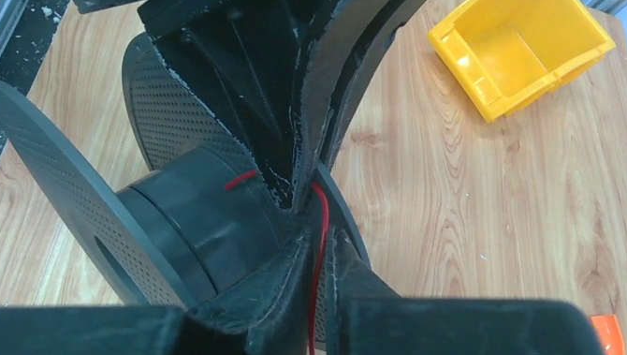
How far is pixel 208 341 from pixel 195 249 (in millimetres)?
131

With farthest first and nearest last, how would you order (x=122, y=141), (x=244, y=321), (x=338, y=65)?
(x=122, y=141)
(x=338, y=65)
(x=244, y=321)

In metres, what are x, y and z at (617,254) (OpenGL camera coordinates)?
(0.337, -0.085, -0.423)

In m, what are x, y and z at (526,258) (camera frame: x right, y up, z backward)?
(0.214, -0.082, -0.389)

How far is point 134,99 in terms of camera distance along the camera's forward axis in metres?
0.231

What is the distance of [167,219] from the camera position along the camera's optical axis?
17.0 centimetres

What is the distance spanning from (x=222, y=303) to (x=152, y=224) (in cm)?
9.7

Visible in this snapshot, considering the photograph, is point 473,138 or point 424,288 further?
point 473,138

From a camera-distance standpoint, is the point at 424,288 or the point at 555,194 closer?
the point at 424,288

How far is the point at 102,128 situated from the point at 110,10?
12.1 centimetres

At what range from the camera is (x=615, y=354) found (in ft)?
1.136

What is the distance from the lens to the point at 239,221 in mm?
176

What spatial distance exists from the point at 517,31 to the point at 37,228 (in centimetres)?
56.3

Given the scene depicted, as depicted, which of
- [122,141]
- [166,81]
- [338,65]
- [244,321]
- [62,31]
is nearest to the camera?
[244,321]

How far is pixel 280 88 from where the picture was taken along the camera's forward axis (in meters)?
0.120

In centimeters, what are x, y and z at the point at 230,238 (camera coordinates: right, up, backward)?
(-3.5, -2.6, -17.4)

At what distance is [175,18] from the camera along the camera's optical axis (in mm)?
116

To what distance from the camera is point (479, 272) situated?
0.369m

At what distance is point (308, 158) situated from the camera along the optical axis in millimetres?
134

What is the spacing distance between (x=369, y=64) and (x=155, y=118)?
0.150 m

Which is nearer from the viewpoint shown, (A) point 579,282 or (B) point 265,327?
(B) point 265,327

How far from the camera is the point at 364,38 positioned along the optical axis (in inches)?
4.22

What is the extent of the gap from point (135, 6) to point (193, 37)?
0.316 metres
